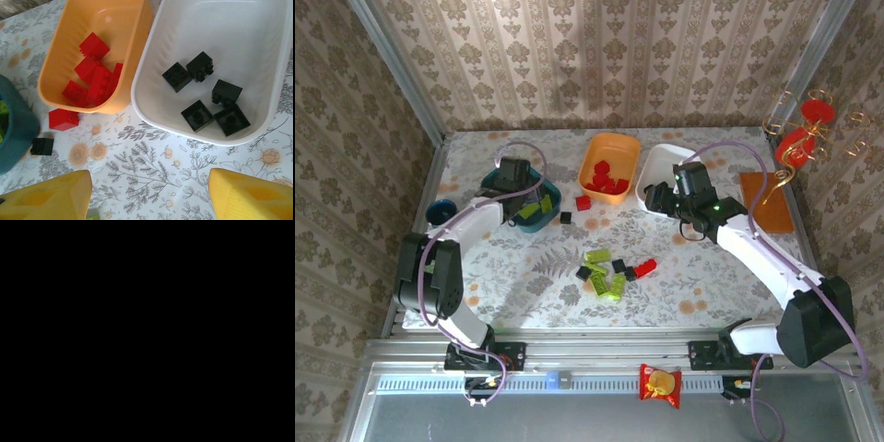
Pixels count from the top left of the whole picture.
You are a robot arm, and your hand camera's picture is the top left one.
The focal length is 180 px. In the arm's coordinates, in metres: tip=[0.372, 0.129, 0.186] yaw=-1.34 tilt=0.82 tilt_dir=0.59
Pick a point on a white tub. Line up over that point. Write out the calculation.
White tub: at (256, 37)
Where the gripper would land: (192, 171)
Error right in the picture: about 0.111 m
Error up in the picture: about 0.183 m
Picture right, in the arm's axes = (cos(yaw), sin(yaw)) = (cos(-1.34), sin(-1.34)) = (0.229, -0.973)
Picture up, in the arm's axes = (-sin(yaw), cos(yaw)) = (0.973, 0.229)
Move = error right * picture right + error up * picture up = 0.111 * (0.229, -0.973) + 0.183 * (0.973, 0.229) = (0.203, -0.066) m
Target = tip + move = (0.372, 0.129) + (0.203, -0.066) = (0.575, 0.063) m
Length of the move = sqrt(0.203^2 + (-0.066)^2) = 0.213 m
Already lined up (within 0.02 m)? 0.213 >= 0.02, so no
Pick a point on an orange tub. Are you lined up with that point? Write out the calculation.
Orange tub: at (69, 41)
Where the gripper would land: (192, 171)
Error right in the picture: about -0.201 m
Error up in the picture: about 0.236 m
Picture right, in the arm's axes = (cos(yaw), sin(yaw)) = (cos(-1.34), sin(-1.34)) = (0.229, -0.973)
Picture up, in the arm's axes = (-sin(yaw), cos(yaw)) = (0.973, 0.229)
Move = error right * picture right + error up * picture up = -0.201 * (0.229, -0.973) + 0.236 * (0.973, 0.229) = (0.184, 0.250) m
Target = tip + move = (0.372, 0.129) + (0.184, 0.250) = (0.556, 0.379) m
Length of the move = sqrt(0.184^2 + 0.250^2) = 0.310 m
Lined up (within 0.02 m)? 0.310 >= 0.02, so no
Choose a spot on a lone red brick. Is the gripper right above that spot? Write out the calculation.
Lone red brick: at (63, 119)
Where the gripper would land: (192, 171)
Error right in the picture: about -0.204 m
Error up in the picture: about 0.087 m
Picture right, in the arm's axes = (cos(yaw), sin(yaw)) = (cos(-1.34), sin(-1.34)) = (0.229, -0.973)
Picture up, in the arm's axes = (-sin(yaw), cos(yaw)) = (0.973, 0.229)
Move = error right * picture right + error up * picture up = -0.204 * (0.229, -0.973) + 0.087 * (0.973, 0.229) = (0.038, 0.218) m
Target = tip + move = (0.372, 0.129) + (0.038, 0.218) = (0.410, 0.347) m
Length of the move = sqrt(0.038^2 + 0.218^2) = 0.221 m
Lined up (within 0.02 m)? 0.221 >= 0.02, so no
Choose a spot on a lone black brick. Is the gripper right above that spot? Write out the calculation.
Lone black brick: at (42, 146)
Where the gripper would land: (192, 171)
Error right in the picture: about -0.258 m
Error up in the picture: about 0.046 m
Picture right, in the arm's axes = (cos(yaw), sin(yaw)) = (cos(-1.34), sin(-1.34)) = (0.229, -0.973)
Picture up, in the arm's axes = (-sin(yaw), cos(yaw)) = (0.973, 0.229)
Move = error right * picture right + error up * picture up = -0.258 * (0.229, -0.973) + 0.046 * (0.973, 0.229) = (-0.014, 0.262) m
Target = tip + move = (0.372, 0.129) + (-0.014, 0.262) = (0.358, 0.391) m
Length of the move = sqrt((-0.014)^2 + 0.262^2) = 0.262 m
Lined up (within 0.02 m)? 0.262 >= 0.02, so no
